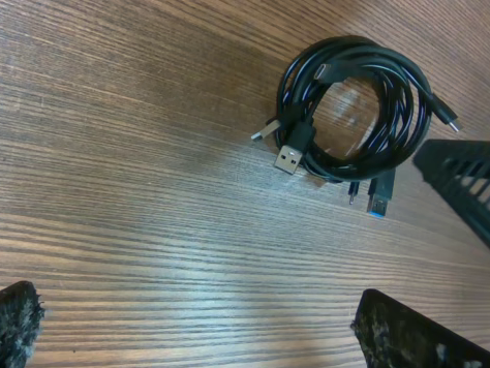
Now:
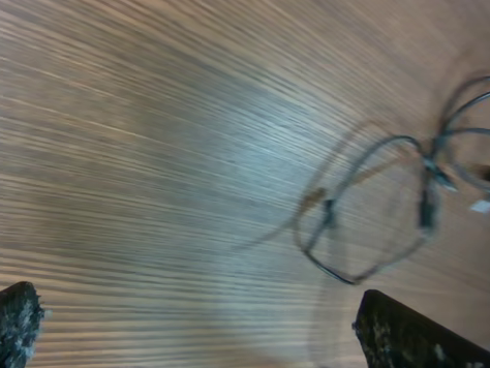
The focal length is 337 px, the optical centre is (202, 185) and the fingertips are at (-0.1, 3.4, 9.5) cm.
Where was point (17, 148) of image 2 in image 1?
[16, 114]
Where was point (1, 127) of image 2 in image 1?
[0, 93]
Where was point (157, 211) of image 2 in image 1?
[157, 176]
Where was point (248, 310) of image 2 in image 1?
[260, 282]
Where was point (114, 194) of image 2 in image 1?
[113, 159]
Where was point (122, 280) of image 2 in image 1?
[128, 248]
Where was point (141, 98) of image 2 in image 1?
[131, 61]
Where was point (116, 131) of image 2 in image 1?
[109, 95]
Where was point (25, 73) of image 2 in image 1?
[18, 40]
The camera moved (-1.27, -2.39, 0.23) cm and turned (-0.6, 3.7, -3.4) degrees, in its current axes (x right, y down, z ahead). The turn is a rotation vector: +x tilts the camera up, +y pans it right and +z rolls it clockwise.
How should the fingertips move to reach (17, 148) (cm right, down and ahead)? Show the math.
Match in image 1: (16, 114)
Lens distortion: small
Without the rotation = (16, 114) rotated by (0.6, -3.7, 3.4) degrees = (-9, 95)
Shift in y = 95 - 148 = -53 px
Pixels from centre = 95 - 185 = -90 px
Depth = (focal length * move down - pixels from centre * move ahead) / shift = (337 * (-2.39) - (-90) * 0.23) / (-53) = (-805.43 - (-20.7)) / (-53) = -784.73 / (-53) = 14.8 cm
Right of the camera = (x - centre x) * depth / focal length = (17 - 202) * 14.8 / 337 = -8.1 cm
Down from the camera = (y - centre y) * depth / focal length = (148 - 185) * 14.8 / 337 = -1.6 cm
Offset = (right, down, depth) - fingertips = (-8.1, -1.6, 14.8) - (-0.1, 3.4, 9.5) = (-8.0, -5.0, 5.3) cm
Between the fingers? no
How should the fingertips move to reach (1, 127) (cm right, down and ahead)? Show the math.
Match in image 1: (0, 93)
Lens distortion: small
Without the rotation = (0, 93) rotated by (0.6, -3.7, 3.4) degrees = (-25, 72)
Shift in y = 72 - 127 = -55 px
Pixels from centre = 72 - 185 = -113 px
Depth = (focal length * move down - pixels from centre * move ahead) / shift = (337 * (-2.39) - (-113) * 0.23) / (-55) = (-805.43 - (-25.99)) / (-55) = -779.44 / (-55) = 14.2 cm
Right of the camera = (x - centre x) * depth / focal length = (1 - 202) * 14.2 / 337 = -8.5 cm
Down from the camera = (y - centre y) * depth / focal length = (127 - 185) * 14.2 / 337 = -2.4 cm
Offset = (right, down, depth) - fingertips = (-8.5, -2.4, 14.2) - (-0.1, 3.4, 9.5) = (-8.4, -5.8, 4.7) cm
Between the fingers? no
